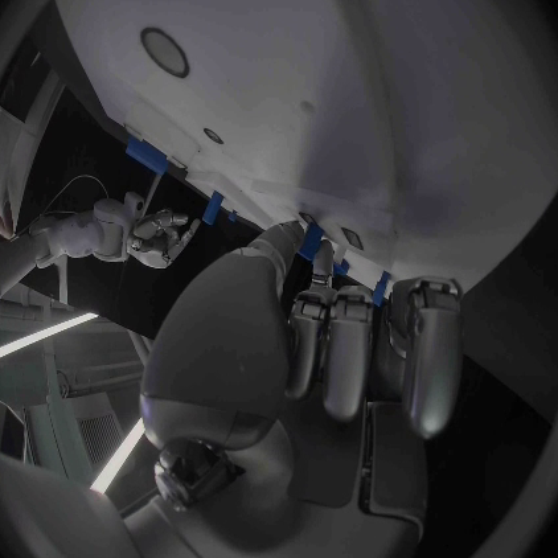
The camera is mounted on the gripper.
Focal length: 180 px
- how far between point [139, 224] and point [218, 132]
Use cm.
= 30.7
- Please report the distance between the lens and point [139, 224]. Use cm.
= 27.2
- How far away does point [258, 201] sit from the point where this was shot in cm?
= 20.7
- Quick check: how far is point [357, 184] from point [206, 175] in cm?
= 20.8
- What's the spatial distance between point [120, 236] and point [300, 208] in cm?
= 35.7
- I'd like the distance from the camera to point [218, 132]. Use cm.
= 7.7
